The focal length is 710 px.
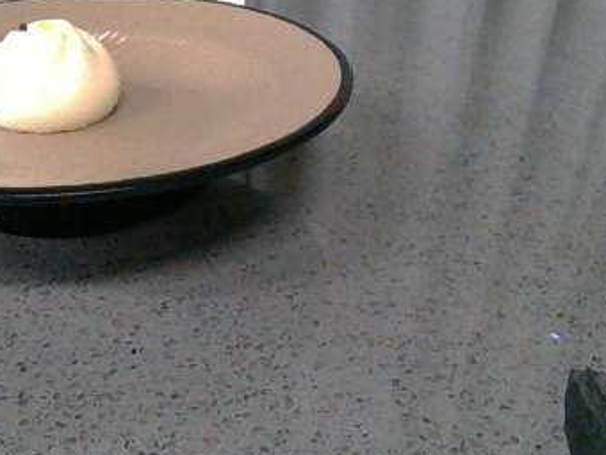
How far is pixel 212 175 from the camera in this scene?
212 mm

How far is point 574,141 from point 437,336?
0.186m

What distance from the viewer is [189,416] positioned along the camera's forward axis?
181 millimetres

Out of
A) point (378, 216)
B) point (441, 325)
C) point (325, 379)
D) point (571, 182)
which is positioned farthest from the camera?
point (571, 182)

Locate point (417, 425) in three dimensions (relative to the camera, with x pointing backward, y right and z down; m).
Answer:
(-0.186, 0.029, 0.050)

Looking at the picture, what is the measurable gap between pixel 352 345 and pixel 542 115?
23.4 centimetres

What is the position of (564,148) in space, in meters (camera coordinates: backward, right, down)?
(-0.355, 0.122, -0.037)

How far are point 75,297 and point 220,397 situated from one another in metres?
0.065

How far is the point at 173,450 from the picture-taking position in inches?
6.69

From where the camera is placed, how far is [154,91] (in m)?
0.327

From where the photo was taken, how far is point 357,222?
27.7cm

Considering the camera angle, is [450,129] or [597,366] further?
[450,129]

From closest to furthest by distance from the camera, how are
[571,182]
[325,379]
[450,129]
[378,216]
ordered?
[325,379], [378,216], [571,182], [450,129]

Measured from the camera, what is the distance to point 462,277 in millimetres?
249

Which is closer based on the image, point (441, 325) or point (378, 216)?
point (441, 325)

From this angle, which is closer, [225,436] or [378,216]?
[225,436]

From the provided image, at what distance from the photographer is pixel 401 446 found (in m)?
0.179

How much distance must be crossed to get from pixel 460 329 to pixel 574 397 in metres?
0.120

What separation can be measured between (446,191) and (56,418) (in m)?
0.190

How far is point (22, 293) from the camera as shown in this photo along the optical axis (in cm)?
22.0

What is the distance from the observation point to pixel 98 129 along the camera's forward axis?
0.293m

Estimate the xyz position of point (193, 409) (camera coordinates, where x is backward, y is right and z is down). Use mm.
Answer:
(-183, -29, 47)
